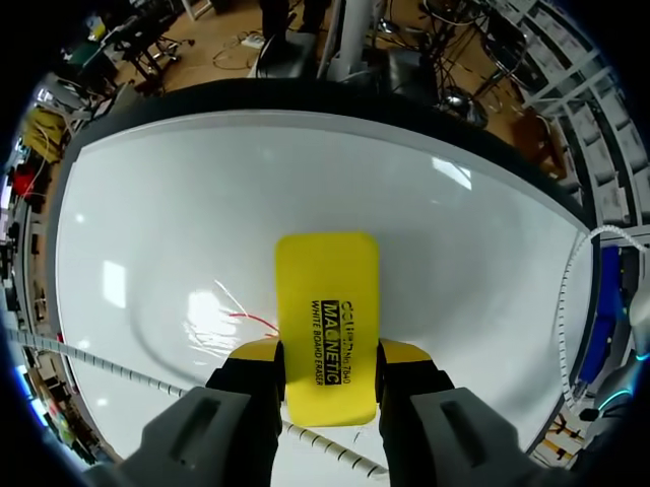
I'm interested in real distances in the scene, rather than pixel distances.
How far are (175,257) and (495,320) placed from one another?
0.251 m

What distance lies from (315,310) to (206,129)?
15.5 cm

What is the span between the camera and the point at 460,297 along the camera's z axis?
0.427ft

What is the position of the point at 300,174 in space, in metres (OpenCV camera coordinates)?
(-0.019, -0.047, 0.130)

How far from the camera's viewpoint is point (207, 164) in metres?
0.127

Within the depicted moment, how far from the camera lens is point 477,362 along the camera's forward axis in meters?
0.128

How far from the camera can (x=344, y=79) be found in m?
0.627

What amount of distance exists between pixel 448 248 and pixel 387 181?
6.2 cm

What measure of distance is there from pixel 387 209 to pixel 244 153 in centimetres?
10.3

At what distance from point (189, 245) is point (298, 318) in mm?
94

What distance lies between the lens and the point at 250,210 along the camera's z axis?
0.127 metres

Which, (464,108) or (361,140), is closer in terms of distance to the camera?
(361,140)

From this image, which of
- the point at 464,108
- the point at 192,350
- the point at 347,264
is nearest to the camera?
the point at 347,264

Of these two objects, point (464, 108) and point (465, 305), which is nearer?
point (465, 305)

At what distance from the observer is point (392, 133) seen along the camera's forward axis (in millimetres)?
134

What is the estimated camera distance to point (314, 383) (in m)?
0.089

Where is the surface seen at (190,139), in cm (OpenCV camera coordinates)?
(-11.1, -8.6, 12.7)

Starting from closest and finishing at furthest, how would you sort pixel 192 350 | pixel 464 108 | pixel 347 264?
pixel 347 264
pixel 192 350
pixel 464 108

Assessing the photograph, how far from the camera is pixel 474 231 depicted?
13.4 centimetres

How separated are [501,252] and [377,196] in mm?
116

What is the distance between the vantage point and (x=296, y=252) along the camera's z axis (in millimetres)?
94

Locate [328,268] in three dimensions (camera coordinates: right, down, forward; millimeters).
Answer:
(-1, 9, 94)
